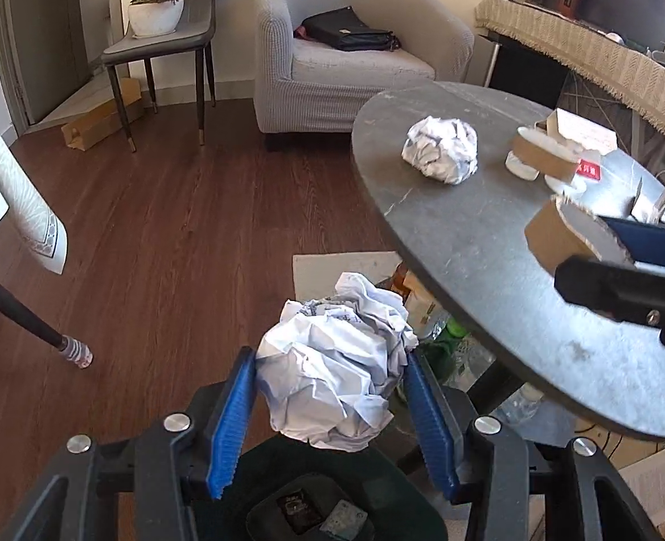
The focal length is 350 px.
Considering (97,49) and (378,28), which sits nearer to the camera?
(378,28)

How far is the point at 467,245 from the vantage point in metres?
0.187

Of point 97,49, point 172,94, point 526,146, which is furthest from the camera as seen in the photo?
point 97,49

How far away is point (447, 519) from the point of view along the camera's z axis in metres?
0.390

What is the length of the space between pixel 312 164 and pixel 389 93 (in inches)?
33.43

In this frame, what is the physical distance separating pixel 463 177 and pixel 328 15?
52.41 inches

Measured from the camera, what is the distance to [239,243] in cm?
88.8

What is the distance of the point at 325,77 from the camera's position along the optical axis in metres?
0.944

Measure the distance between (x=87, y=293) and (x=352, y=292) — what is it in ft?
2.876

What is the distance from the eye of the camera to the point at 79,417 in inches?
20.96

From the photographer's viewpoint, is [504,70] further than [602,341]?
Yes

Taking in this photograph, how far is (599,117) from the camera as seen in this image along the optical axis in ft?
3.837

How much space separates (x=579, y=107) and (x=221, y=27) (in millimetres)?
1749

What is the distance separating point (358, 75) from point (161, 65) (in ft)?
3.412

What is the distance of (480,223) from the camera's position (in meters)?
0.203

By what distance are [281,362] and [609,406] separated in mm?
159

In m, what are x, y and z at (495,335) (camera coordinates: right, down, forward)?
(0.076, 0.030, 0.148)

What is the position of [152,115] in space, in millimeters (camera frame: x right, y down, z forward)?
(-860, -741, 1400)

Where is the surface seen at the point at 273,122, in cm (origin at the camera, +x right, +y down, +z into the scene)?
(-19.4, -48.4, 106.2)

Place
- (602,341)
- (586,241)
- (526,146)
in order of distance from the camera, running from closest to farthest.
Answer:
(586,241) < (602,341) < (526,146)

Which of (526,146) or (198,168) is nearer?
(526,146)

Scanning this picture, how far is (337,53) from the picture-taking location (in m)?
0.981

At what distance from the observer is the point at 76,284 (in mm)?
744
